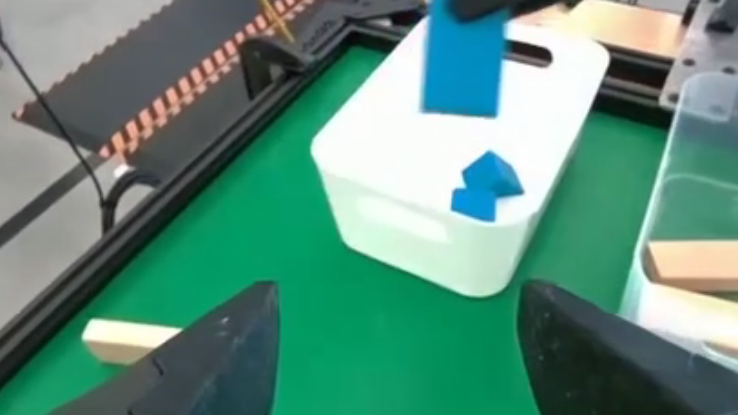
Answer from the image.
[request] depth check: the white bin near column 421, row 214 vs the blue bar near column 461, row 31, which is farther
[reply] The white bin
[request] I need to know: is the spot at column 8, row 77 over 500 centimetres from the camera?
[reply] No
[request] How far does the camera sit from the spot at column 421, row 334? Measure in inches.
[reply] 14.1 inches
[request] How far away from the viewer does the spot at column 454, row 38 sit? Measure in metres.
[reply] 0.223 metres
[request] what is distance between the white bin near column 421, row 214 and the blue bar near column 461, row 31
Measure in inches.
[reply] 5.1 inches
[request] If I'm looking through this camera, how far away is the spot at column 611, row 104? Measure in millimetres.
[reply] 470 millimetres
